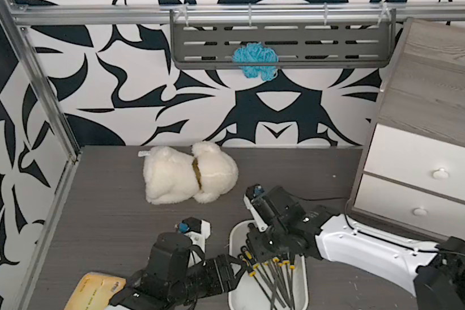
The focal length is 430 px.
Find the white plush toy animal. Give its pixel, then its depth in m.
(171, 175), 1.010 m
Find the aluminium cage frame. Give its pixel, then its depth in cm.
(18, 14), 92.6 cm
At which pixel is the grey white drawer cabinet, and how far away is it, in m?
(462, 125), 0.832 m
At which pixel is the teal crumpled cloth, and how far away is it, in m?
(250, 52), 0.923 m
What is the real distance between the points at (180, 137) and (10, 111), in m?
0.430
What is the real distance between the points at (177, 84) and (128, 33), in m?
0.172
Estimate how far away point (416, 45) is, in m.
0.959
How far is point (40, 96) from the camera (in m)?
1.088
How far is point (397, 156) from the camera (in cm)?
83.0
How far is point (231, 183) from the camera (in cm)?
107.6
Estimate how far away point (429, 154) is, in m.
0.815
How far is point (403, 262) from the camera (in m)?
0.552
